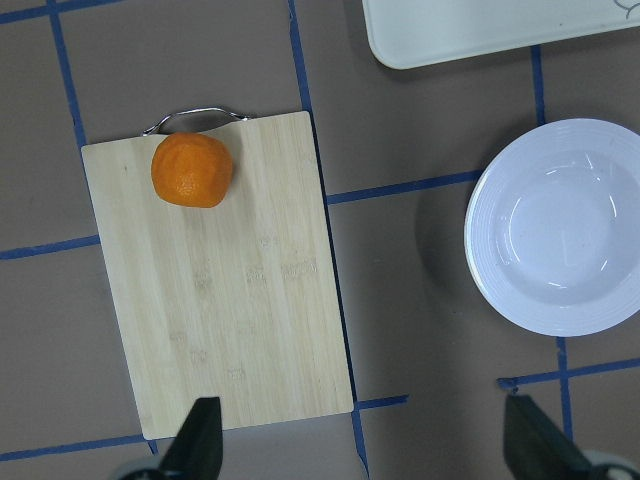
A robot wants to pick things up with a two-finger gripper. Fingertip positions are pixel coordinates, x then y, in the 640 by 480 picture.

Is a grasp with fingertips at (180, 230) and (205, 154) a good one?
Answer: No

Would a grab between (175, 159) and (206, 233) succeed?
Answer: No

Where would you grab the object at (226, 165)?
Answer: [[147, 163], [238, 175]]

